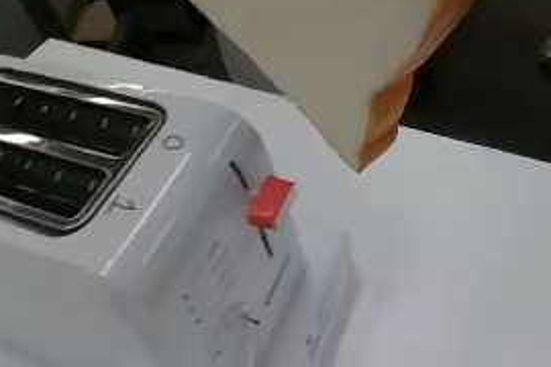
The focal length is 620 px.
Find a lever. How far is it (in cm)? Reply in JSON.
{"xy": [270, 202], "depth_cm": 38.5}
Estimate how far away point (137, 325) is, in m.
0.331
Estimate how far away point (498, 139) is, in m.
1.755
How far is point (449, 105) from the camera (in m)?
1.870
